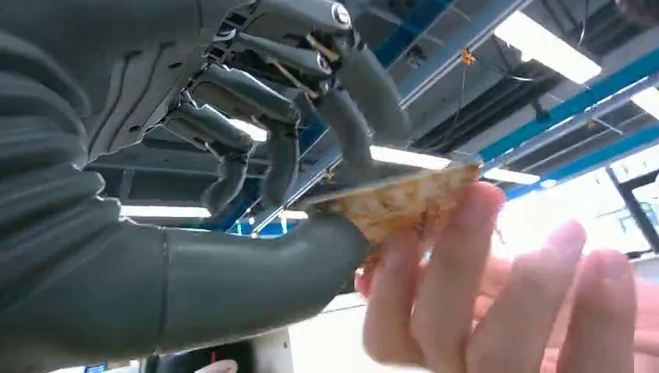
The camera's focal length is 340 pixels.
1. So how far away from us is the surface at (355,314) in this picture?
41.6 cm
